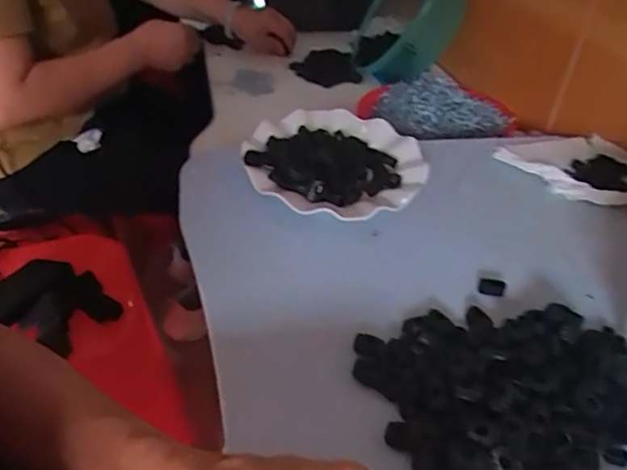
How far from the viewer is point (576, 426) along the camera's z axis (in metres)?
0.32

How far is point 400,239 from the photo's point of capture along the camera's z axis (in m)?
0.47

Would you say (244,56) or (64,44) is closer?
(64,44)

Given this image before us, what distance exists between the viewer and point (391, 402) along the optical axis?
344mm

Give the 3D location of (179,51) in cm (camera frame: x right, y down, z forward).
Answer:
(-23.9, -32.9, 93.2)

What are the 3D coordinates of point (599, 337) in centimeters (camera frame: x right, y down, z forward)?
(21.2, 7.6, 38.5)

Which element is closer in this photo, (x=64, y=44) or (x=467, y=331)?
(x=467, y=331)

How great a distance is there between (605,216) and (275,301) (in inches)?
14.27

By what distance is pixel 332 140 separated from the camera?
556 mm

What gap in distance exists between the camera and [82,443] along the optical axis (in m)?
0.27

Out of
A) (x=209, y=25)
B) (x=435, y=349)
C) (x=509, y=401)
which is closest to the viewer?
(x=509, y=401)

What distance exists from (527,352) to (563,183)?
0.804 ft

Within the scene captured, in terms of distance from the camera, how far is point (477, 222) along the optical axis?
23.97 inches

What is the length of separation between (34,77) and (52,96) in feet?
0.20

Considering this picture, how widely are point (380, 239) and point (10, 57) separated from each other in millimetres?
574

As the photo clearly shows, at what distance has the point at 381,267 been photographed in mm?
503

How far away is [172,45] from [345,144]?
0.51 metres

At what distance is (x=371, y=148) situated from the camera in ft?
1.84

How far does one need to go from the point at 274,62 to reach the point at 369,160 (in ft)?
1.84

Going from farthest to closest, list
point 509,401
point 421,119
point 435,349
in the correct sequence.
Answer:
point 421,119 > point 435,349 > point 509,401

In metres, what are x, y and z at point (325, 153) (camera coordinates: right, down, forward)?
(0.012, -0.084, 0.536)

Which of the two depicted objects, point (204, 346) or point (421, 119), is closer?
point (421, 119)

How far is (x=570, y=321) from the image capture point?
0.38m
